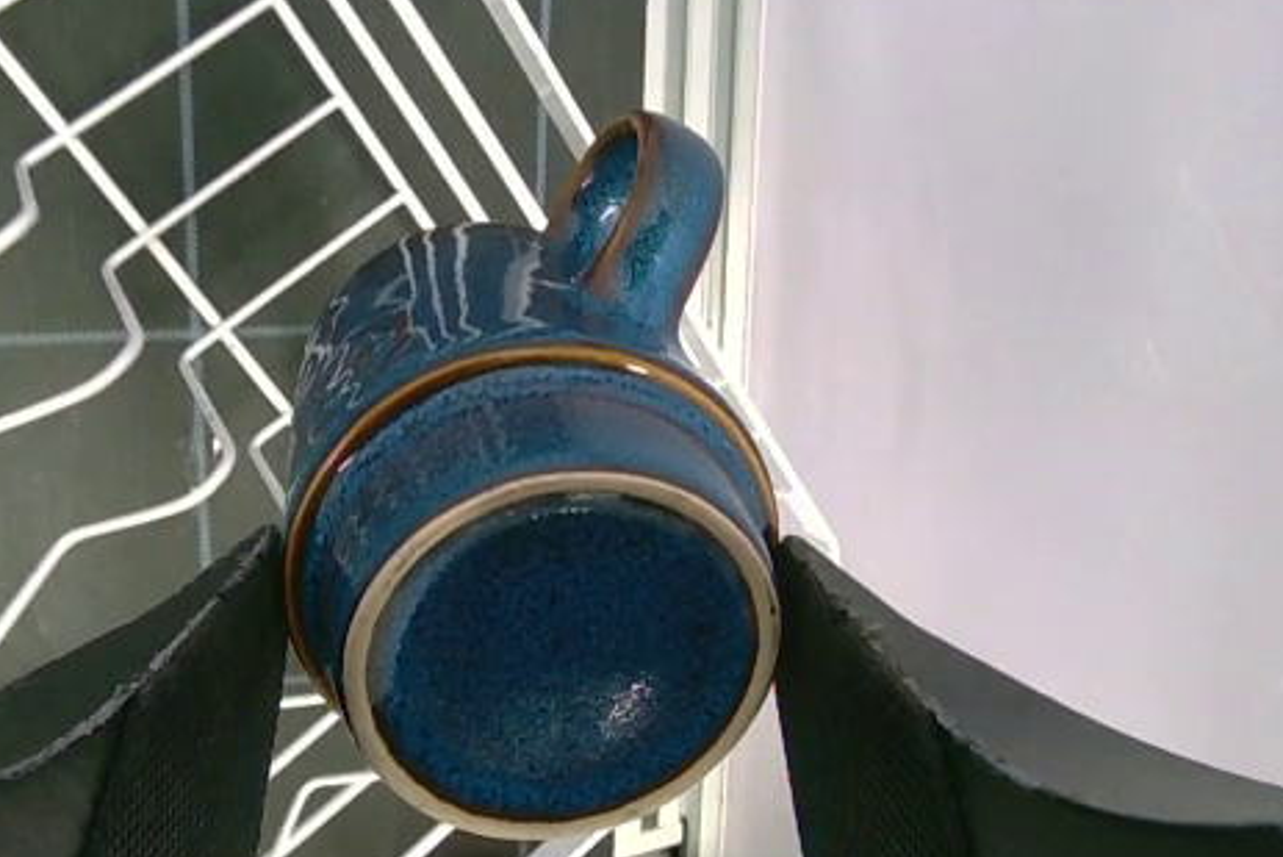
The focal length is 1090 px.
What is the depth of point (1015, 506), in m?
0.308
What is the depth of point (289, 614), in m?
0.136
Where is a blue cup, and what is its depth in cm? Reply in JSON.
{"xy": [533, 592], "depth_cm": 11.8}
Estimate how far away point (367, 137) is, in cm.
31.1
